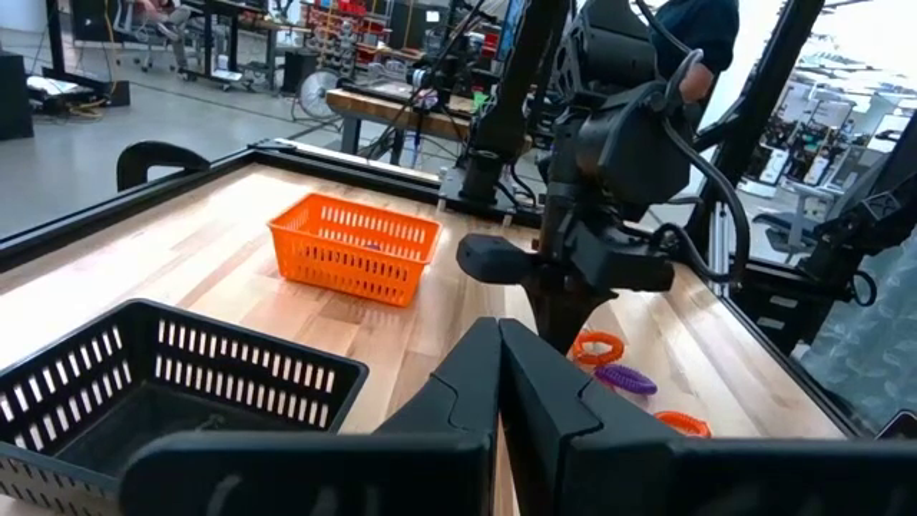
farther from the fingertips — the orange basket @ (354, 248) or the black basket @ (161, 371)?
the orange basket
Moving the purple spring keychain toward the orange basket @ (354, 248): is that a move to the left or to the right in this view?
left
Down or up in the picture: which way must the purple spring keychain go to end up at the orange basket @ (354, 248)?
up
Would going 100 millimeters forward leave the gripper's fingertips short of the purple spring keychain?
yes
